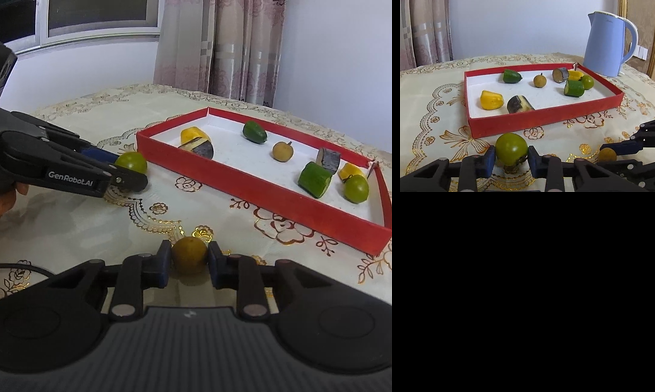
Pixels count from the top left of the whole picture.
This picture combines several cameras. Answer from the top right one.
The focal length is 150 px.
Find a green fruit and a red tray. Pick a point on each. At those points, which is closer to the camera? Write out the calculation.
Green fruit: pixel (511, 149), depth ≈ 14.1 cm
Red tray: pixel (552, 118), depth ≈ 22.1 cm
Compare the depths: 14.1 < 22.1
Closer to the camera: green fruit
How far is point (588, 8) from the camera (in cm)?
76.7
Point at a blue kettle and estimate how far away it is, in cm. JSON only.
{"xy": [607, 46], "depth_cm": 40.4}
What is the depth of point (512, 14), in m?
0.948
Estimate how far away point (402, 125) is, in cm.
21.7
